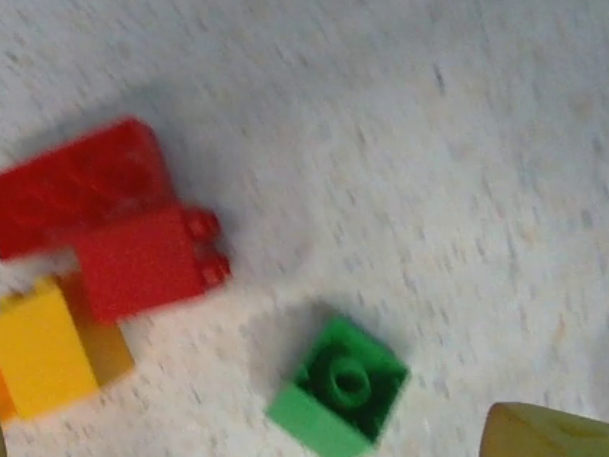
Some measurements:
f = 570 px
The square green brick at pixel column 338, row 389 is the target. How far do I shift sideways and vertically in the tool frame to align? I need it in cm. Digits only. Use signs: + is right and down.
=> 3.2, 5.7
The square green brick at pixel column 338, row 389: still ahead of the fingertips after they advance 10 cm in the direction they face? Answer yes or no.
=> No
